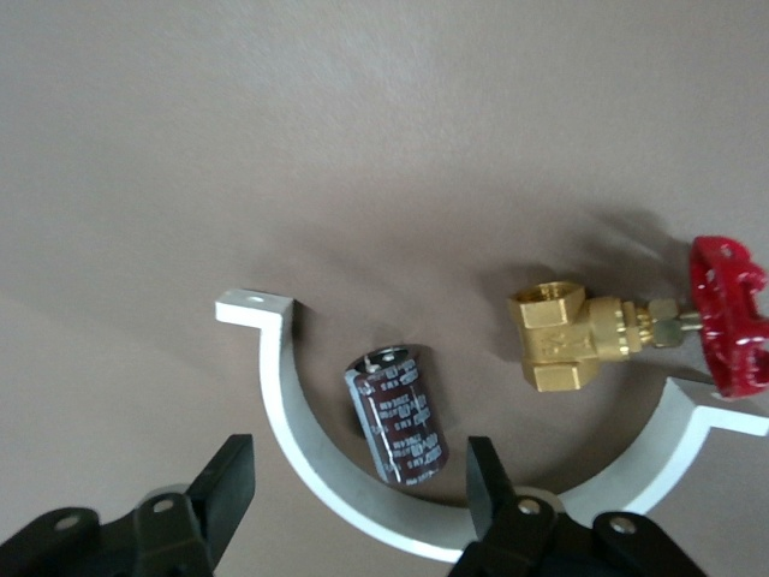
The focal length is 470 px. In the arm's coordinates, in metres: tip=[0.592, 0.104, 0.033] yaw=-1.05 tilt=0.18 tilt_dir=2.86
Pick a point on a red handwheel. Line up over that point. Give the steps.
Red handwheel: pixel (717, 315)
Spot straight below the gripper: (365, 449)
Error right in the image ≈ 0.112 m
Error up in the image ≈ 0.058 m
Image right, in the arm's axes = (cos(yaw), sin(yaw)) = (cos(-1.05), sin(-1.05)) = (0.498, -0.867)
Image up, in the arm's axes = (-sin(yaw), cos(yaw)) = (0.867, 0.498)
Move = error right * image right + error up * image up = 0.112 * (0.498, -0.867) + 0.058 * (0.867, 0.498) = (0.106, -0.068) m
Goal = tip + move = (0.592, 0.104) + (0.106, -0.068) = (0.698, 0.036) m
Length of the move = sqrt(0.106^2 + (-0.068)^2) = 0.126 m
Lined up before moving (within 0.02 m)? 0.126 >= 0.02, so no
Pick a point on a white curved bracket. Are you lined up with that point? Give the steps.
White curved bracket: pixel (300, 456)
Spot straight below the gripper: (365, 449)
Error right in the image ≈ -0.027 m
Error up in the image ≈ -0.005 m
Image right, in the arm's axes = (cos(yaw), sin(yaw)) = (cos(-1.05), sin(-1.05)) = (0.498, -0.867)
Image up, in the arm's axes = (-sin(yaw), cos(yaw)) = (0.867, 0.498)
Move = error right * image right + error up * image up = -0.027 * (0.498, -0.867) + (-0.005) * (0.867, 0.498) = (-0.018, 0.021) m
Goal = tip + move = (0.592, 0.104) + (-0.018, 0.021) = (0.574, 0.125) m
Length of the move = sqrt((-0.018)^2 + 0.021^2) = 0.028 m
Lined up (within 0.02 m)? 0.028 >= 0.02, so no
